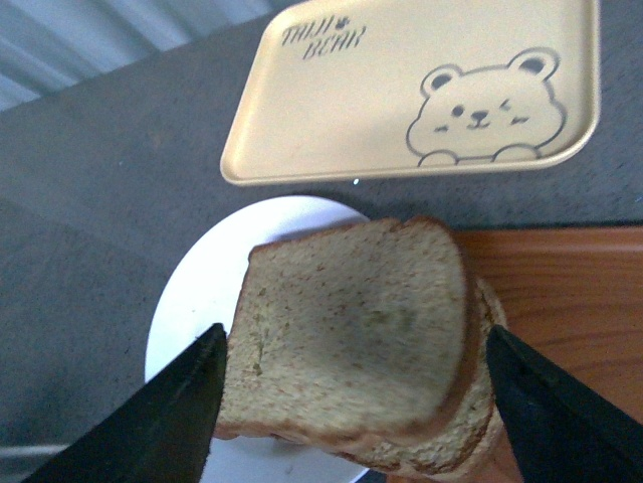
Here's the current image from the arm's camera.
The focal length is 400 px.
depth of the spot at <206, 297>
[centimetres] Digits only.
32.4
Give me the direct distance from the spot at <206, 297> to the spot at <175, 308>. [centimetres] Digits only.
2.7
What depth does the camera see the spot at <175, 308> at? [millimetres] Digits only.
324
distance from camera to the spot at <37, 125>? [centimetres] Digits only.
68.7
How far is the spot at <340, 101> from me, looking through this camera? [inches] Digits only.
14.0
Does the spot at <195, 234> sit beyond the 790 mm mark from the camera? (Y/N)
N.
